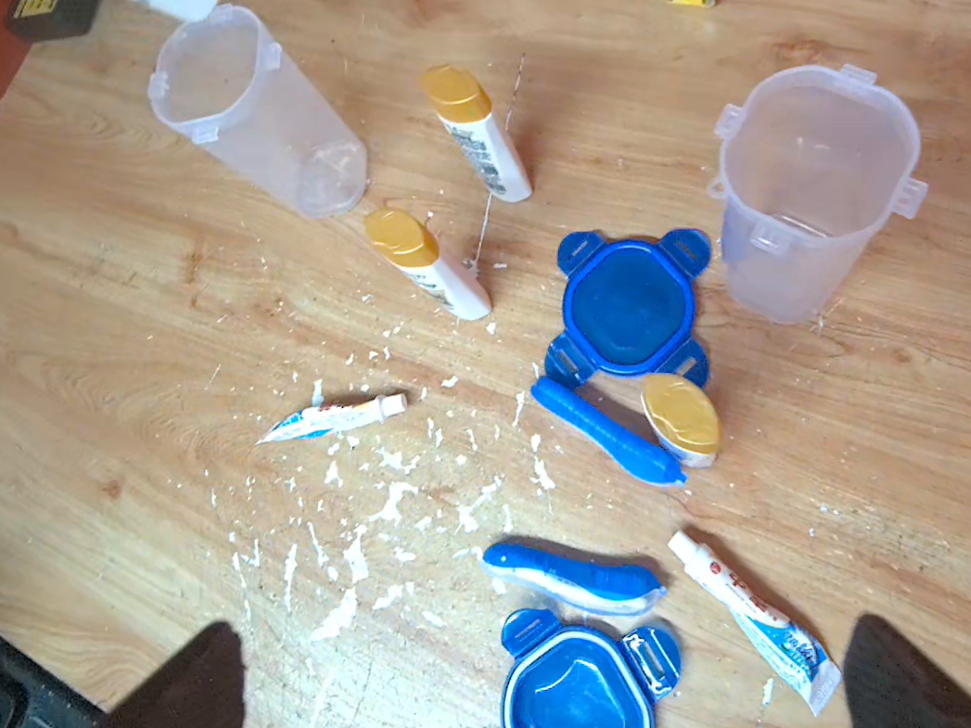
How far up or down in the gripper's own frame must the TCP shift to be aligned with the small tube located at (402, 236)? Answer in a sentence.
It's 3.3 centimeters down in the gripper's frame.

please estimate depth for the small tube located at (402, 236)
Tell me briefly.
About 33.1 centimeters.

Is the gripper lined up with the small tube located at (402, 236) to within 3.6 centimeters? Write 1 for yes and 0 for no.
0

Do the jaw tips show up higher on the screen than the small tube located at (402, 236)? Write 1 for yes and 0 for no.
0.

